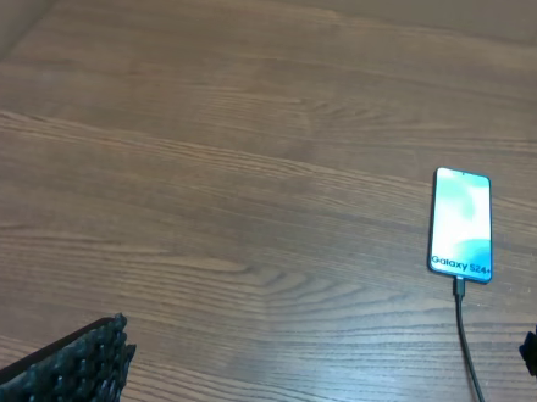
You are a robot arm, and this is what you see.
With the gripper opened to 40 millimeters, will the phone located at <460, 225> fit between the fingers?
no
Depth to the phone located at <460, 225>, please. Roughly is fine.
It's about 50 centimeters away.
